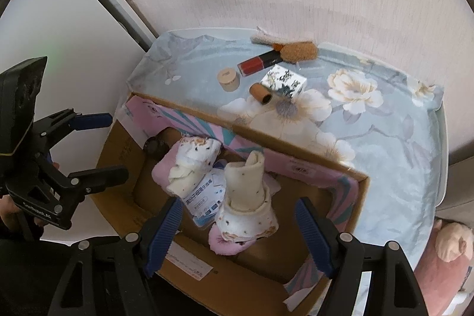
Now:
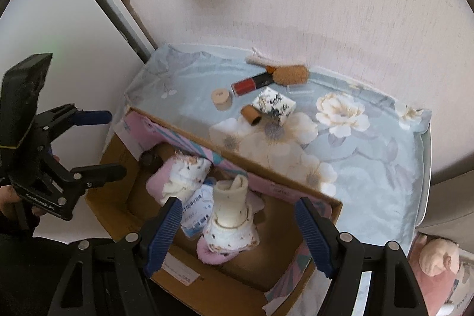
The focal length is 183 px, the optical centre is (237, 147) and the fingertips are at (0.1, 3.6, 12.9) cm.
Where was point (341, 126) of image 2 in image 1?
[355, 103]
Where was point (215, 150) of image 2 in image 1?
[225, 125]
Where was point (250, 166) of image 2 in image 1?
[266, 140]
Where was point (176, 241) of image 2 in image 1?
[185, 232]
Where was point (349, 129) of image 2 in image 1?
[364, 105]
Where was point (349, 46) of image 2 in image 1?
[357, 19]
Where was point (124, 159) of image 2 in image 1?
[128, 148]
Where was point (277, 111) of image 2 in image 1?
[288, 88]
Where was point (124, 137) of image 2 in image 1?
[127, 124]
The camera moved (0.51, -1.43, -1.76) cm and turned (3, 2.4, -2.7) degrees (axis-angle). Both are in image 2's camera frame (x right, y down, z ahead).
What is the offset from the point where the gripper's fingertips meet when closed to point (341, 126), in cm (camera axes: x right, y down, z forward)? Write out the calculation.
Same point in image 1: (355, 103)
Lens distortion: too large to triangulate
Depth by eye ≈ 25.6 cm
Right of the camera ≈ 16.6 cm
Down from the camera ≈ -3.3 cm
Offset = (right, down, depth) - fingertips = (16.6, -3.3, 25.6) - (0.1, 3.6, 12.9) = (16.5, -6.9, 12.7) cm
If I closed now, would that point be between the fingertips? no
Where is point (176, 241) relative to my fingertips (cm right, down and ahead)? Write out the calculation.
Same point in image 1: (185, 232)
Lens distortion: too large to triangulate
Depth by eye ≈ 24.1 cm
Right of the camera ≈ -9.3 cm
Down from the camera ≈ 14.4 cm
Offset = (right, down, depth) - fingertips = (-9.3, 14.4, 24.1) - (0.1, 3.6, 12.9) = (-9.4, 10.8, 11.2) cm
If I closed now, would that point be between the fingertips? no
